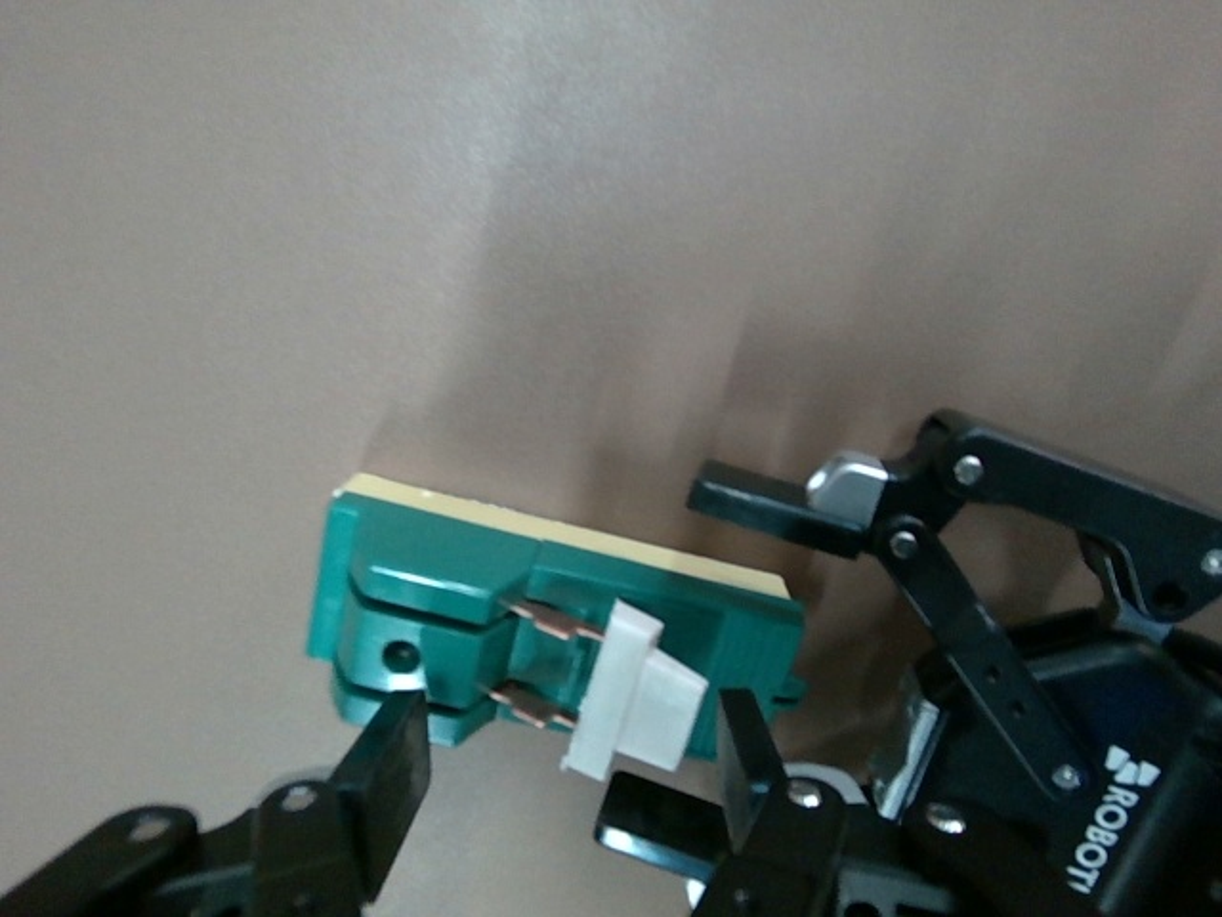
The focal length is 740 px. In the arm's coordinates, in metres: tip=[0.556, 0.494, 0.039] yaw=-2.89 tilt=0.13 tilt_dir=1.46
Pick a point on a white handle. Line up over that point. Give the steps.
White handle: at (638, 711)
Going straight down, the gripper lands at: (567, 730)
Offset right in the image ≈ 0.016 m
Offset up in the image ≈ 0.005 m
Image right, in the arm's axes = (cos(yaw), sin(yaw)) = (cos(-2.89), sin(-2.89)) = (-0.969, -0.249)
Image up, in the arm's axes = (-sin(yaw), cos(yaw)) = (0.249, -0.969)
Move = offset right × image right + offset up × image up = 0.016 × (-0.969, -0.249) + 0.005 × (0.249, -0.969) = (-0.014, -0.009) m
Goal = tip + move = (0.556, 0.494) + (-0.014, -0.009) = (0.542, 0.485) m
Distance to move = √((-0.014)² + (-0.009)²) = 0.017 m
Lined up before the move (within 0.02 m)? 0.017 < 0.02, so yes
